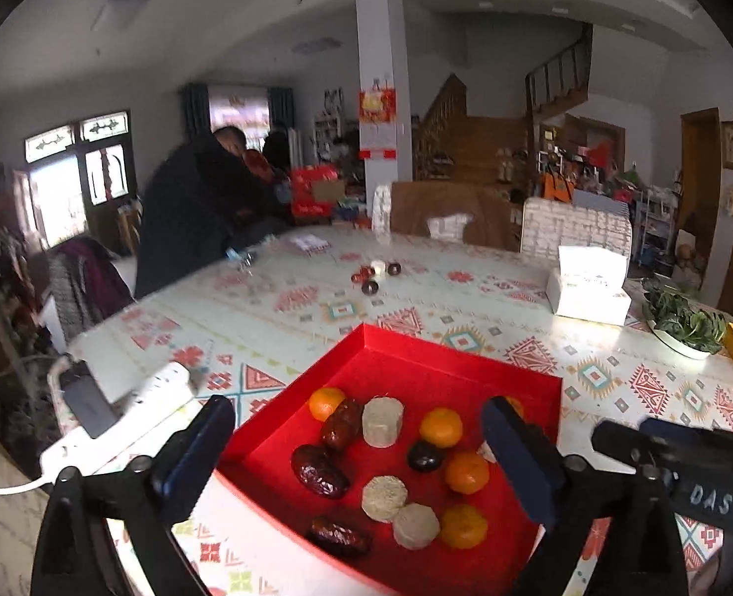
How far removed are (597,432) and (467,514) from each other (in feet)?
0.308

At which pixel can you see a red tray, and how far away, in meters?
(459, 367), 0.306 meters

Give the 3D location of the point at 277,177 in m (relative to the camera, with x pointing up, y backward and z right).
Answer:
(1.477, -3.409, -1.067)

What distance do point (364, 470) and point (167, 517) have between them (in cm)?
19.2

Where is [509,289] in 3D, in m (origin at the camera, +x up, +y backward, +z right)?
(0.018, -0.508, 0.257)

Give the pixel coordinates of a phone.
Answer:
(87, 402)

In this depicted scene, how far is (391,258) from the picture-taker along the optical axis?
25.98 inches

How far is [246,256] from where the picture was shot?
0.663 meters

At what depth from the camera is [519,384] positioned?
274 millimetres

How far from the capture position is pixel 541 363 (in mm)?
324

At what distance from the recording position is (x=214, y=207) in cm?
94.1

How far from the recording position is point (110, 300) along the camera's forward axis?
819 mm

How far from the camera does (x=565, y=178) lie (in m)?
2.177

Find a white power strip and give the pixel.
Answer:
(130, 414)

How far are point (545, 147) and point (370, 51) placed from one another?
183.0 centimetres

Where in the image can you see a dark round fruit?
(424, 455)

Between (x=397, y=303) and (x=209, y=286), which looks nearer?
(x=397, y=303)

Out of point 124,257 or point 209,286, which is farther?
point 124,257

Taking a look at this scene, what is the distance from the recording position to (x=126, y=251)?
3.383 metres

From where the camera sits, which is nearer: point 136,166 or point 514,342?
point 514,342

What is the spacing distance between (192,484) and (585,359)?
425 millimetres

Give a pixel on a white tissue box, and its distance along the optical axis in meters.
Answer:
[590, 286], 0.382 meters
